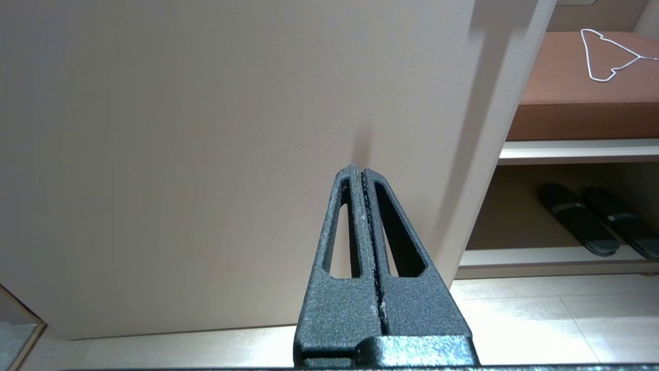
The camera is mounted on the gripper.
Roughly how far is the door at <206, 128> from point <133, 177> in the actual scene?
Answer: ~151 millimeters
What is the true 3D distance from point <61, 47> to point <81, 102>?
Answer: ~68 millimeters
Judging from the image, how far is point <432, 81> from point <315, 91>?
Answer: ~156 millimeters
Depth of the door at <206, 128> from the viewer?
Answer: ~466 millimeters
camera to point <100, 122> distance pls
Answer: ~450 millimeters
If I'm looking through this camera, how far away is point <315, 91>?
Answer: ~443 millimeters
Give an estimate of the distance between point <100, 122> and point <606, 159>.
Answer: ~892 millimeters
